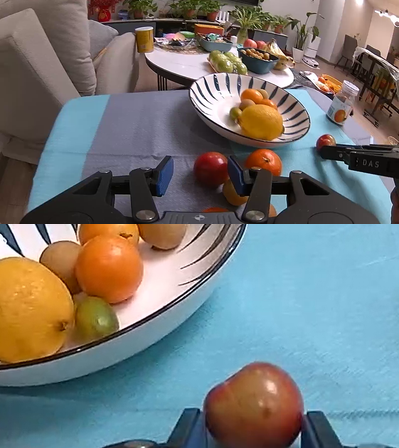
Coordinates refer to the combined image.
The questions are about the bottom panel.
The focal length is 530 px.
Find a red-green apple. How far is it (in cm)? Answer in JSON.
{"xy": [255, 408], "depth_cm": 14.3}
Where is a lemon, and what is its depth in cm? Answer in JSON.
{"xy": [16, 308], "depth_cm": 19.1}
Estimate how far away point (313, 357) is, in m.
0.205
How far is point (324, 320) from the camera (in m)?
0.223
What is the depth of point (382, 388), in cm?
18.7
